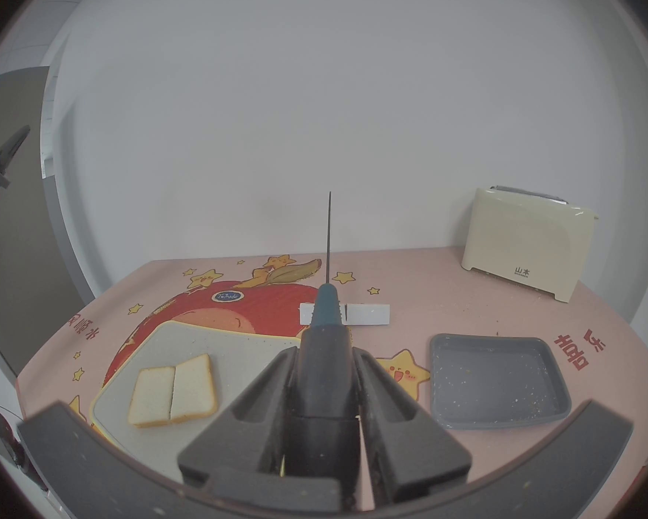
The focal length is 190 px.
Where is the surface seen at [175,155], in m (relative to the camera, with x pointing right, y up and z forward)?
(-0.339, 0.234, 0.333)

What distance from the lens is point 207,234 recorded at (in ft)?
1.381

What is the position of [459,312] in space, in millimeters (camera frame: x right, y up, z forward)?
(174, -70, 212)

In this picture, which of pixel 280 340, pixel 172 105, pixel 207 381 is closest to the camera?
pixel 207 381

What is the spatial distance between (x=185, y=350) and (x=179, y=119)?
1.483 feet

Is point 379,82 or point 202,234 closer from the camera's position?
point 379,82

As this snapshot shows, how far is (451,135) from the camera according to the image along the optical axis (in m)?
0.276

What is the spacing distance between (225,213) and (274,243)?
0.434 ft

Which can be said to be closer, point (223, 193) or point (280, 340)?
point (280, 340)

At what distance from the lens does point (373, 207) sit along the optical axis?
36.7 cm

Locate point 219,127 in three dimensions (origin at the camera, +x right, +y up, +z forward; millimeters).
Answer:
(-210, 262, 304)

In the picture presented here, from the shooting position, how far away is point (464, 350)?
0.536ft

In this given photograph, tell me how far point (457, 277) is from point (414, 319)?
12.5cm

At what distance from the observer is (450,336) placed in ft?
0.573

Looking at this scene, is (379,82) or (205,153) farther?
(205,153)

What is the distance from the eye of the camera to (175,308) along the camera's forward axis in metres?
0.267

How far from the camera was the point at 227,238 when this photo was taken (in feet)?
1.388

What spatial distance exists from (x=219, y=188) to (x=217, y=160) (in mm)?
60

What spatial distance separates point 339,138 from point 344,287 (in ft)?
0.849

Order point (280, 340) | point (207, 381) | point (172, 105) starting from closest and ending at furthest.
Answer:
point (207, 381)
point (280, 340)
point (172, 105)

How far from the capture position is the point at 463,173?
0.308 meters

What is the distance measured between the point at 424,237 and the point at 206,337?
1.415 ft

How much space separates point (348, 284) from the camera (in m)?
0.292
